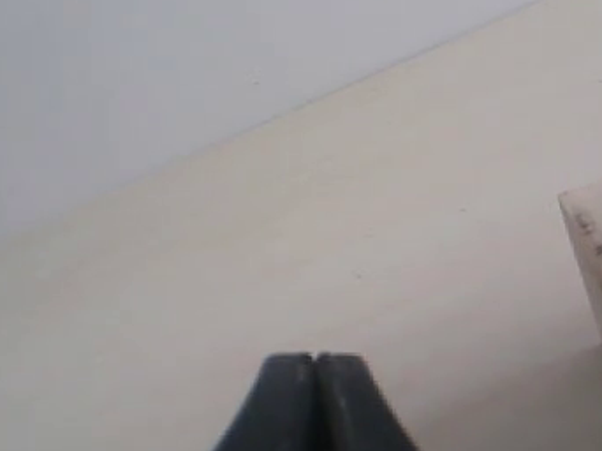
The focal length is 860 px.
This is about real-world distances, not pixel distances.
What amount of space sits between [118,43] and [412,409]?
1.265 feet

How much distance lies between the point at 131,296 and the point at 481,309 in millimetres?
244

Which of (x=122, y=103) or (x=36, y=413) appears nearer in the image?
(x=36, y=413)

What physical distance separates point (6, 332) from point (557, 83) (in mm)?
397

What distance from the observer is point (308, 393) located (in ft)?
0.342

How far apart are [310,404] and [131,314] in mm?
452

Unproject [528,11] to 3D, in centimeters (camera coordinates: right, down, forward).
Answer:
(17.3, -16.2, 64.9)

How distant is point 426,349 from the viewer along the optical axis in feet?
1.311

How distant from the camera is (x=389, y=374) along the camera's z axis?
0.397 m

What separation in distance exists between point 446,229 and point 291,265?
3.74 inches

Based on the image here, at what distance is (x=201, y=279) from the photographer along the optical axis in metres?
0.539

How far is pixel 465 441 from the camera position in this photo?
1.147 feet

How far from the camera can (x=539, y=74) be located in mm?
564

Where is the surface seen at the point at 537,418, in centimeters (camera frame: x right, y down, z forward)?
(9.2, 7.5, 34.2)

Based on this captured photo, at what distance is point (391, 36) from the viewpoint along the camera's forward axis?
65.8 cm

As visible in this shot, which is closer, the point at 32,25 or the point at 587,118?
the point at 587,118

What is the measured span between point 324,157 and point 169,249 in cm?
12.3

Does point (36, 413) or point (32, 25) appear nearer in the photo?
point (36, 413)

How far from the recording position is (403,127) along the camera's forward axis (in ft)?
1.920

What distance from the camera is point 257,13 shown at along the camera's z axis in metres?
0.637

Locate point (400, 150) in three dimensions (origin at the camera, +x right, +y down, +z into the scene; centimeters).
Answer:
(6.5, -4.9, 56.1)
